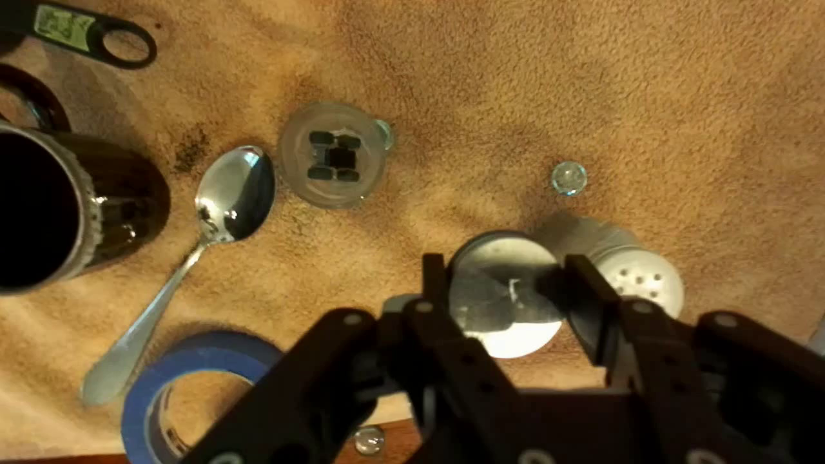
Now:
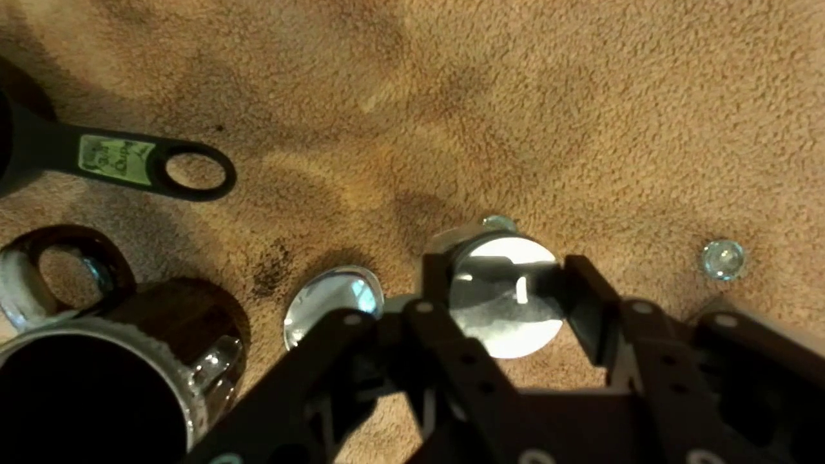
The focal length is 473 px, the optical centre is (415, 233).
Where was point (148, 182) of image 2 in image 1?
[87, 48]
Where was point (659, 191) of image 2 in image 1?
[517, 114]
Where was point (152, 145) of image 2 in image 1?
[92, 19]
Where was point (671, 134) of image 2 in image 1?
[528, 67]
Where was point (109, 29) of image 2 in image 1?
out of view
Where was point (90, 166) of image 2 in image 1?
[43, 30]
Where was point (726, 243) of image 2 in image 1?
[573, 165]
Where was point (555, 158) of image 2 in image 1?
[430, 78]
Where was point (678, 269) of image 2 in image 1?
[530, 183]
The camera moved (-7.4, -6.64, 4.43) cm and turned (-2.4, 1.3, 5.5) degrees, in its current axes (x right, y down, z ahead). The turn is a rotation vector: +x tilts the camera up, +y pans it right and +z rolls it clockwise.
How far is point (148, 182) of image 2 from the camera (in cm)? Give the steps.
Same point in image 1: (87, 48)
Lens distortion: small
With the camera's turn undone = (87, 48) rotated by (2.4, -1.3, -5.5) degrees = (47, 56)
Disparity in y = 56 - 182 = -126 px
Pixels from centre = 56 - 233 = -177 px
Depth = (focal length × move down - pixels from centre × move ahead) / disparity = (473 × (-6.64) - (-177) × 4.43) / (-126) = (-3140.72 - (-784.11)) / (-126) = -2356.61 / (-126) = 18.7 cm
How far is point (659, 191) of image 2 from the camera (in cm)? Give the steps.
Same point in image 1: (517, 114)
Lens distortion: small
With the camera's turn undone = (517, 114) rotated by (2.4, -1.3, -5.5) degrees = (494, 84)
Disparity in x = 494 - 659 = -165 px
Pixels from centre = 494 - 415 = 79 px
Depth = (focal length × move right - pixels from centre × move ahead) / disparity = (473 × (-7.4) - 79 × 4.43) / (-165) = (-3500.2 - 349.97) / (-165) = -3850.17 / (-165) = 23.3 cm
